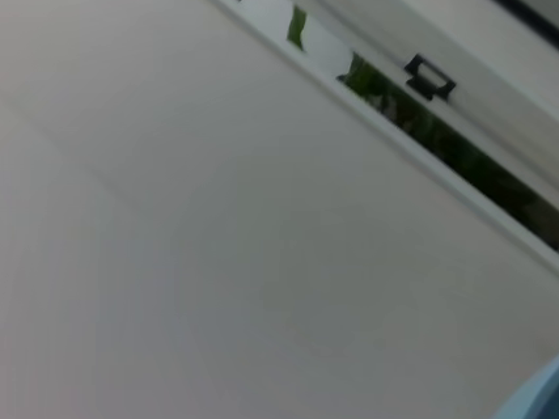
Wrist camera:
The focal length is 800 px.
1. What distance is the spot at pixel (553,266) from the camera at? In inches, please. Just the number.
48.8
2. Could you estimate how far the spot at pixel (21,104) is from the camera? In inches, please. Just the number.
29.5
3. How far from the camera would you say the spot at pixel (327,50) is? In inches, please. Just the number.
138.0
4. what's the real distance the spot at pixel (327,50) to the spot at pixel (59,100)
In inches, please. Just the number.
110.6
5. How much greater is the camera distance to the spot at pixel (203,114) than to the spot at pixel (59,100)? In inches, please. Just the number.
6.3
